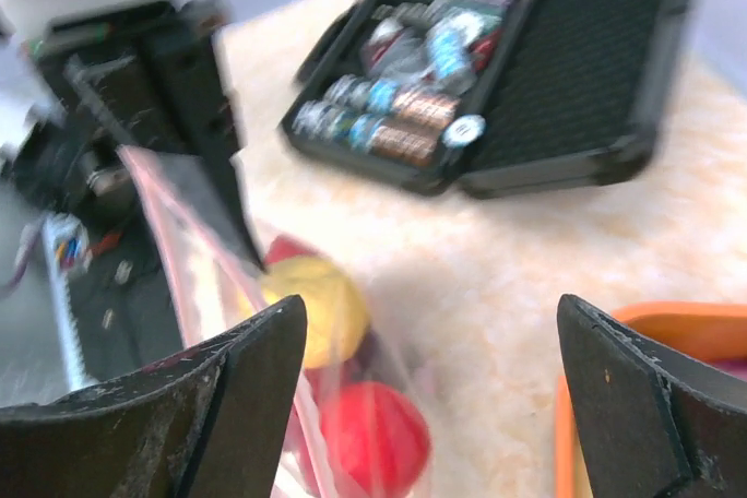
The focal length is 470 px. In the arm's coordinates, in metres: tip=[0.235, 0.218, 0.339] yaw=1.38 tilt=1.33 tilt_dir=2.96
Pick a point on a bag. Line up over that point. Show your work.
Bag: pixel (356, 454)
Spot straight below the gripper: (450, 417)
Offset right in the image ≈ -0.053 m
Offset up in the image ≈ -0.039 m
Image right, in the arm's axes = (cos(yaw), sin(yaw)) = (cos(1.38), sin(1.38)) = (0.190, 0.982)
Image up, in the arm's axes = (-sin(yaw), cos(yaw)) = (-0.982, 0.190)
Move = offset right × image right + offset up × image up = -0.053 × (0.190, 0.982) + (-0.039) × (-0.982, 0.190) = (0.028, -0.059) m
Target = tip + move = (0.235, 0.218) + (0.028, -0.059) = (0.263, 0.159) m
Length of the move = √(0.028² + (-0.059)²) = 0.065 m
Lined up before moving (within 0.02 m)? 0.065 ≥ 0.02, so no
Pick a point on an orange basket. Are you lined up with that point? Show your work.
Orange basket: pixel (712, 331)
Spot straight below the gripper: (450, 417)
Offset right in the image ≈ 0.187 m
Offset up in the image ≈ 0.040 m
Image right, in the arm's axes = (cos(yaw), sin(yaw)) = (cos(1.38), sin(1.38)) = (0.190, 0.982)
Image up, in the arm's axes = (-sin(yaw), cos(yaw)) = (-0.982, 0.190)
Move = offset right × image right + offset up × image up = 0.187 × (0.190, 0.982) + 0.040 × (-0.982, 0.190) = (-0.004, 0.191) m
Target = tip + move = (0.235, 0.218) + (-0.004, 0.191) = (0.231, 0.409) m
Length of the move = √((-0.004)² + 0.191²) = 0.191 m
Lined up (within 0.02 m)? 0.191 ≥ 0.02, so no
